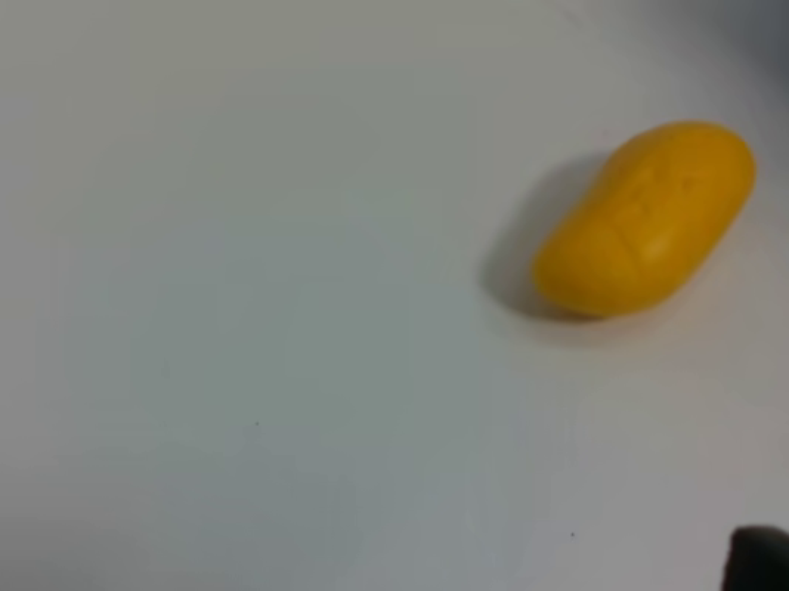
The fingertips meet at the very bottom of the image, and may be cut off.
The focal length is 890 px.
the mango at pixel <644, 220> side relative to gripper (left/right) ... Right.
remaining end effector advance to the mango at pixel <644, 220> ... 11 in.
